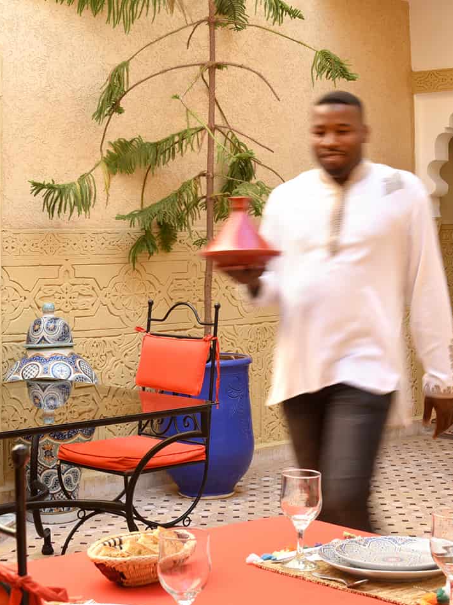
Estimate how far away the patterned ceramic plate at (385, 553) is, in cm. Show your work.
Endpoints: (334, 552), (431, 554)
True size ≈ 18.2 cm
Apparent size = √((431 − 334)² + (554 − 552)²) = 97 px
Focal length ≈ 1130 px
Depth = focal length × true size / apparent size = 1130 × 18.2 / 97 = 212.0 cm
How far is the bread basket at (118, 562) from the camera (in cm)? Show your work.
Endpoints: (87, 554), (158, 554)
True size ≈ 12.5 cm
Apparent size = 158 − 87 = 71 px
Depth = focal length × true size / apparent size = 1130 × 12.5 / 71 = 198.9 cm
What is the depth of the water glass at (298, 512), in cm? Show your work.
Endpoints: (300, 468), (300, 570)
True size ≈ 19.0 cm
Apparent size = 570 − 468 = 102 px
Depth = focal length × true size / apparent size = 1130 × 19.0 / 102 = 210.5 cm
